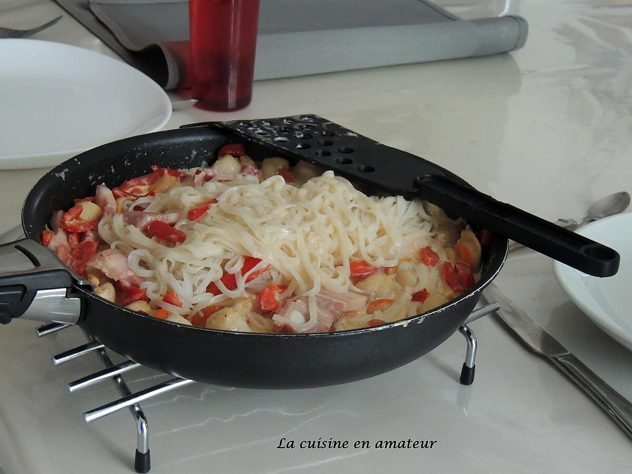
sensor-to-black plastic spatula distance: 27 in
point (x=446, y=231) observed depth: 28 in
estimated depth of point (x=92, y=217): 27 in
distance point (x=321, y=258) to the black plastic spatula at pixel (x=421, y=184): 3 in
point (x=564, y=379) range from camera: 26 in
